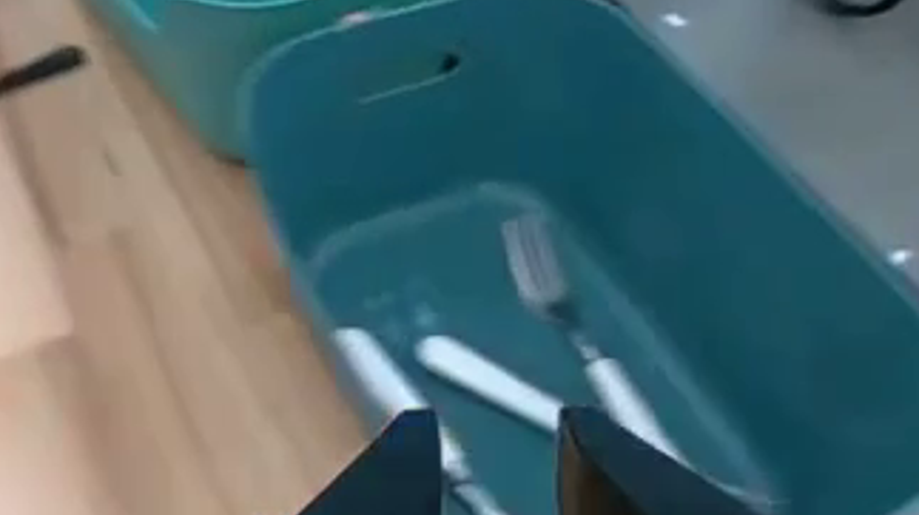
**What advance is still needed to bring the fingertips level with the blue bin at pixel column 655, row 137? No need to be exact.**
around 32 cm

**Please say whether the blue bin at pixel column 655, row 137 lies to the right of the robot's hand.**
yes

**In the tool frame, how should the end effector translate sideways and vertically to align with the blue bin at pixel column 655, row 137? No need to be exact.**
right: 10 cm; down: 3 cm

